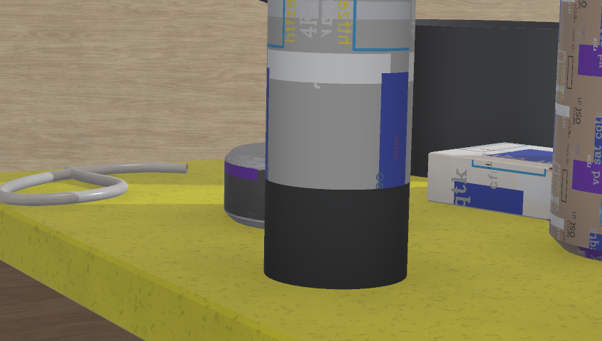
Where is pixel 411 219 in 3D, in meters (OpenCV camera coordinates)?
(0.057, 0.025, 0.671)

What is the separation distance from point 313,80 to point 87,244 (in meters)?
0.150

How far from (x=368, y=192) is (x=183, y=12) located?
3.427m

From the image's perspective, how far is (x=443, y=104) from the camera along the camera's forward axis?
805 millimetres

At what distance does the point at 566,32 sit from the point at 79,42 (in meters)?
3.426

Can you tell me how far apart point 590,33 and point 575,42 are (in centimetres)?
1.1

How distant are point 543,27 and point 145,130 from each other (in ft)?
10.063

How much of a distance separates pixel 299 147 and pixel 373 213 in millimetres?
39

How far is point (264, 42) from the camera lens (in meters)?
3.893

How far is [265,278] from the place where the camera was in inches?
20.99

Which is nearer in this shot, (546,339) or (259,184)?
(546,339)

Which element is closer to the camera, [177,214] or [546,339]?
[546,339]

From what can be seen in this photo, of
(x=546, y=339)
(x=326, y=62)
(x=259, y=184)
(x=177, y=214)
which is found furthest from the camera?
(x=177, y=214)

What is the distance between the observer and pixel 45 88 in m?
3.924

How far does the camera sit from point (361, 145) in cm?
50.9

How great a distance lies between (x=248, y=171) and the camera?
0.635 meters

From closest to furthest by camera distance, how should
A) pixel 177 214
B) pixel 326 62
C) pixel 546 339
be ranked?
1. pixel 546 339
2. pixel 326 62
3. pixel 177 214

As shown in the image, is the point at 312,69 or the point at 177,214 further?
the point at 177,214

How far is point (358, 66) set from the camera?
0.504 m

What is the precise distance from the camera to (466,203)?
27.99 inches

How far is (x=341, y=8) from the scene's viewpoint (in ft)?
1.640

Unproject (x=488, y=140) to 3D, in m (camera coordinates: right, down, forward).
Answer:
(0.115, -0.019, 0.799)

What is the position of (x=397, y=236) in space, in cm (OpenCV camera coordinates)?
(3.9, 2.7, 52.5)
